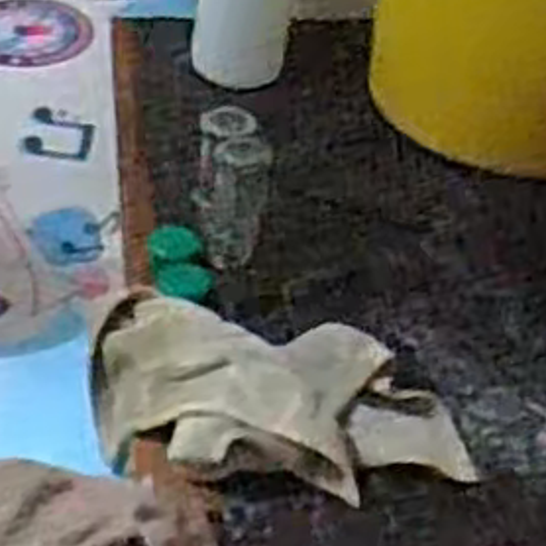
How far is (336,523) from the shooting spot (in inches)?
32.61

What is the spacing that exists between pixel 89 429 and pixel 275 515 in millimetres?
173

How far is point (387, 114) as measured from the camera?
46.13 inches

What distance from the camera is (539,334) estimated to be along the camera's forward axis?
951 mm

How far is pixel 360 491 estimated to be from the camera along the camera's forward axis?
2.748ft

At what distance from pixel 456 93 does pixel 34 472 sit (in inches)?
19.46

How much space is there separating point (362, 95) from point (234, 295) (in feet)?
1.057

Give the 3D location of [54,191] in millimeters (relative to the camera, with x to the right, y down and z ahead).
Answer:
(-204, -76, 1170)

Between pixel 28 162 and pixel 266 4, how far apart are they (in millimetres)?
271

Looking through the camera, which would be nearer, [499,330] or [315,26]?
[499,330]

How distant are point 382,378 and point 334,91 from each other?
0.429 metres

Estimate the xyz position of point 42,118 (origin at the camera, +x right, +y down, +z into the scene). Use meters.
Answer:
(-0.233, -0.156, 1.263)

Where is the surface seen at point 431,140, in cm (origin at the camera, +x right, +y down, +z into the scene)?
(13.8, -11.7, 113.5)

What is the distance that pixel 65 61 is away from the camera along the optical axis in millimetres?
1341

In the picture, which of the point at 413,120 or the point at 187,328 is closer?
the point at 187,328

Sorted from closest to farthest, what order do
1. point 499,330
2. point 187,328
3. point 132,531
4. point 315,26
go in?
1. point 132,531
2. point 187,328
3. point 499,330
4. point 315,26

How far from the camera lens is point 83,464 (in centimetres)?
90.8

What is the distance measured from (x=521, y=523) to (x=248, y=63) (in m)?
0.548

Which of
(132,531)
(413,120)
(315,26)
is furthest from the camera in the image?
(315,26)

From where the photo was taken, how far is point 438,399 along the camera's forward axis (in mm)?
911

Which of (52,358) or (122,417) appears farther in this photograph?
(52,358)

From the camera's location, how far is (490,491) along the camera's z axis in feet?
2.813

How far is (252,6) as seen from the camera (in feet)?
3.894
